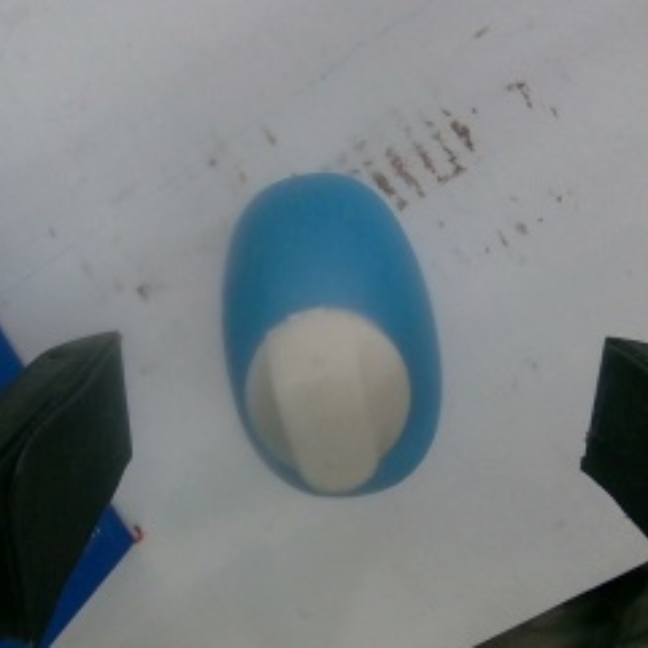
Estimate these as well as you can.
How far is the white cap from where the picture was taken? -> It's about 10.9 cm away.
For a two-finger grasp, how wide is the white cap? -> About 3.1 cm.
